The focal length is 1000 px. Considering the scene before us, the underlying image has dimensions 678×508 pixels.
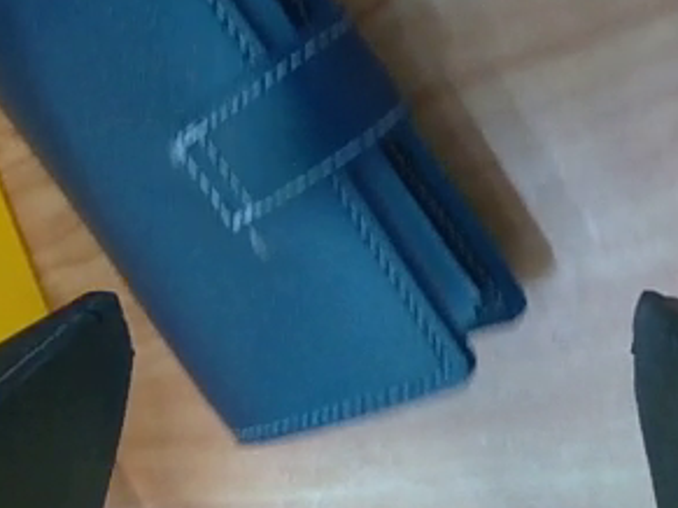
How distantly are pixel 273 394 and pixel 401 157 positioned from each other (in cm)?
5.8

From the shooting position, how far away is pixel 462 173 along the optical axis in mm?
177

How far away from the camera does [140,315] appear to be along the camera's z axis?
23.5cm

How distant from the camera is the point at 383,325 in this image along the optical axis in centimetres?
17.2

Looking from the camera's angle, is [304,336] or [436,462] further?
[436,462]

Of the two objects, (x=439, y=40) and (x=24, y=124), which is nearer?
(x=439, y=40)

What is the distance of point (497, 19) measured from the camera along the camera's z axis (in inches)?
6.34

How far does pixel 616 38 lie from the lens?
153 millimetres

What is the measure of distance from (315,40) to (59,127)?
0.194 ft

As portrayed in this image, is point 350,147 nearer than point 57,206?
Yes

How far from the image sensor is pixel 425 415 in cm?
20.8

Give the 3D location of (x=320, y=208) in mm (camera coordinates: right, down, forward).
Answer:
(-3, -8, 166)

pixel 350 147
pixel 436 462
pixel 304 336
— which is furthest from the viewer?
pixel 436 462

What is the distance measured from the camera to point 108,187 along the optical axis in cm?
19.0

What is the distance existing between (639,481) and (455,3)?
97mm

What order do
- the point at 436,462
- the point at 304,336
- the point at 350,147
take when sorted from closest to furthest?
the point at 350,147, the point at 304,336, the point at 436,462

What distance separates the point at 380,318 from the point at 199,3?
0.060 meters

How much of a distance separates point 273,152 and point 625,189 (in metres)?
0.058

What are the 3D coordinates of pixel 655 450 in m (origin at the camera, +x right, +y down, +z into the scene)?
(0.048, 0.030, 0.151)

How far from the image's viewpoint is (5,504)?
0.379ft

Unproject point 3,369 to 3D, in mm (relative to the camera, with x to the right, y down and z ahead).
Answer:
(-38, 13, 117)

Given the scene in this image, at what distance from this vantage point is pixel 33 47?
0.593ft
